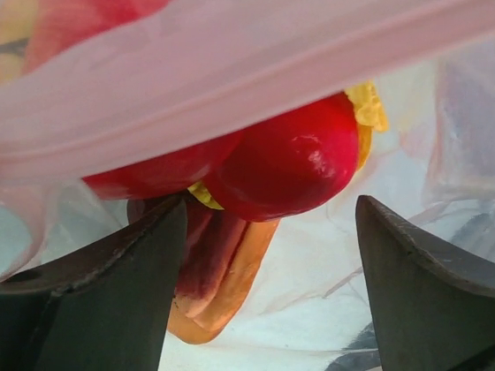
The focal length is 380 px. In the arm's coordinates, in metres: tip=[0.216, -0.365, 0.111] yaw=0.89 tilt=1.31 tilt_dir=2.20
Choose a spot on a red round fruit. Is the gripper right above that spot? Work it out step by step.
Red round fruit: pixel (288, 159)
Spot straight below the gripper: (270, 205)
Offset right in the picture ≈ -0.015 m (measured parallel to the ground, though from here the point appears right of the landing spot)
Offset up in the picture ≈ 0.009 m
Picture right, in the arm's axes = (cos(yaw), sin(yaw)) = (cos(0.89), sin(0.89)) = (0.629, 0.777)
Picture up, in the arm's axes = (-sin(yaw), cos(yaw)) = (-0.777, 0.629)
Move = offset right × picture right + offset up × picture up = -0.015 × (0.629, 0.777) + 0.009 × (-0.777, 0.629) = (-0.016, -0.006) m
New position = tip + move = (0.216, -0.365) + (-0.016, -0.006) = (0.200, -0.371) m
Length of the move = √((-0.016)² + (-0.006)²) = 0.017 m
Lined up (within 0.02 m)? 0.017 < 0.02, so yes
